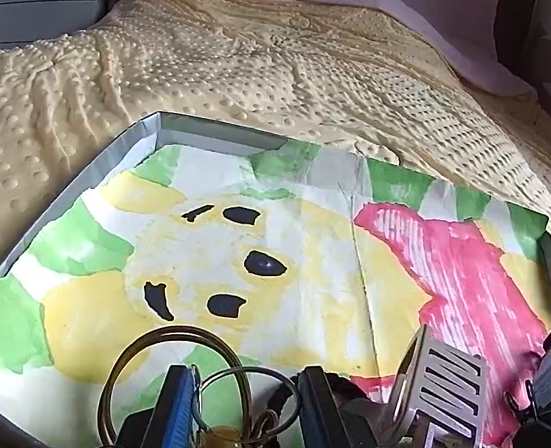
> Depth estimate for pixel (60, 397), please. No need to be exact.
About 134 mm
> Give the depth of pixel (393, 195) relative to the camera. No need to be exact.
About 314 mm
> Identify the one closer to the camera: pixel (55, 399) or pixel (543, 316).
Pixel (55, 399)
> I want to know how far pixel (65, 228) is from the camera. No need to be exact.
About 188 mm
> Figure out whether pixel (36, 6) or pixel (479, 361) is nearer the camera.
Pixel (479, 361)
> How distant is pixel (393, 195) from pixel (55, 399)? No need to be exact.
About 266 mm
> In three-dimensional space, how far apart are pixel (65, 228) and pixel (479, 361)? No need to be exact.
About 193 mm
